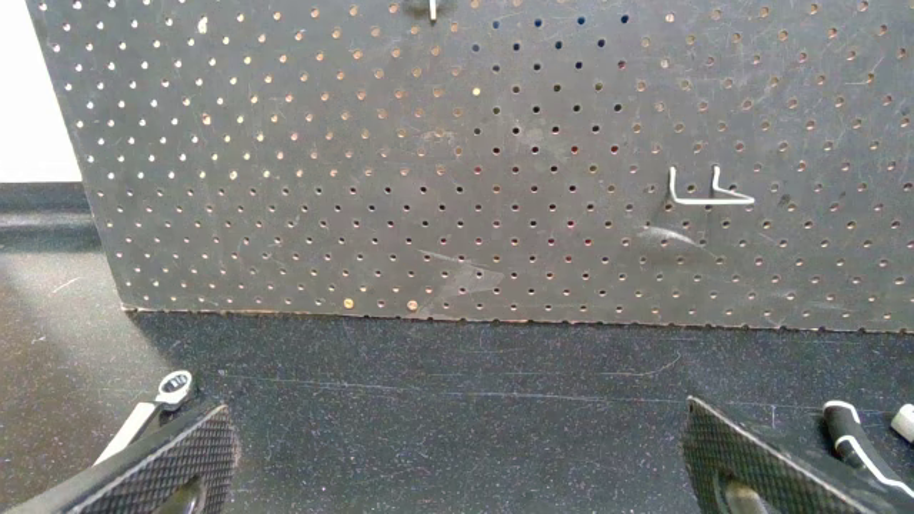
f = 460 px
Is the gap between the fingertips and the pegboard @ x=357, y=159 smaller than 20 cm? no
